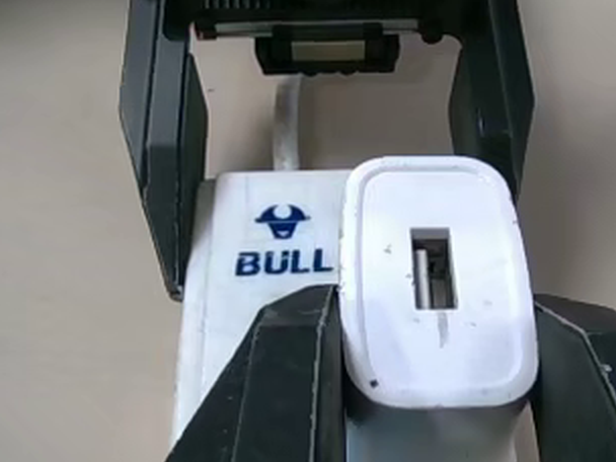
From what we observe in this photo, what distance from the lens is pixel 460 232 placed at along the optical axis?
102mm

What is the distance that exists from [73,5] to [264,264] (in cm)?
14.7

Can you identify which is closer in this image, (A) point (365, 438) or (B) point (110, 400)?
(A) point (365, 438)

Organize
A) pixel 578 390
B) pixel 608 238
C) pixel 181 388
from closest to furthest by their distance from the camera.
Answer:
pixel 578 390 → pixel 181 388 → pixel 608 238

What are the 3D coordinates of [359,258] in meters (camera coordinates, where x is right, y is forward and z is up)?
(0.007, 0.100, -0.003)

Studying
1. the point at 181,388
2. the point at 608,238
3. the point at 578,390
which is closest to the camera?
the point at 578,390

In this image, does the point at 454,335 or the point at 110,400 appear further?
the point at 110,400

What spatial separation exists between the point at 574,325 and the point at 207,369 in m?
0.073

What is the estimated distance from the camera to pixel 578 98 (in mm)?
225

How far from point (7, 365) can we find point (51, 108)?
0.082 m

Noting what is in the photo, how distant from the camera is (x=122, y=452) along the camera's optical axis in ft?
0.534

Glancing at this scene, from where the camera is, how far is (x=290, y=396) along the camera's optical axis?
0.072 metres

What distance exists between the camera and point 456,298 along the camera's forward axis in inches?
3.72

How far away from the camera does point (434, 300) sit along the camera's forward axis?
9.9 centimetres

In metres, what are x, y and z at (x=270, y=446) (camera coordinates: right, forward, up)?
(-0.003, 0.065, -0.018)

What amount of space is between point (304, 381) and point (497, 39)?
0.393ft

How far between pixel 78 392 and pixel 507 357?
0.364ft

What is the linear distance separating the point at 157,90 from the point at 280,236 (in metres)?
0.039

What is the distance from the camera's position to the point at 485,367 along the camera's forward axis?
0.288 feet

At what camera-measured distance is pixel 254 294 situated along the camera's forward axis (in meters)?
0.149

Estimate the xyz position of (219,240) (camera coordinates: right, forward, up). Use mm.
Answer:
(-17, 157, -2)

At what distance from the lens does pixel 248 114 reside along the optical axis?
222 mm
